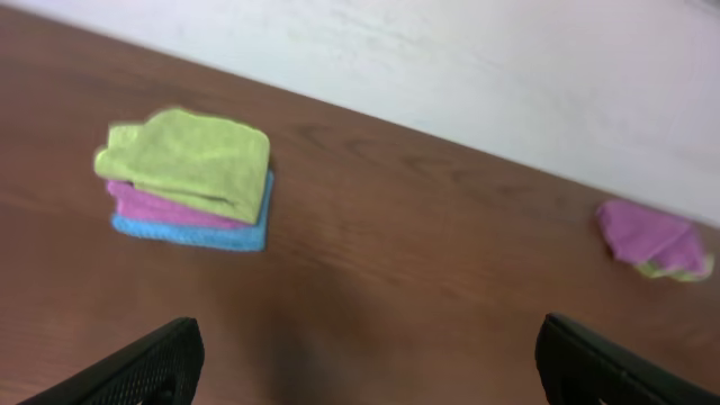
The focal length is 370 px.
Based on the photo, the length of the green cloth @ (x=191, y=158) is estimated at 18.2cm.
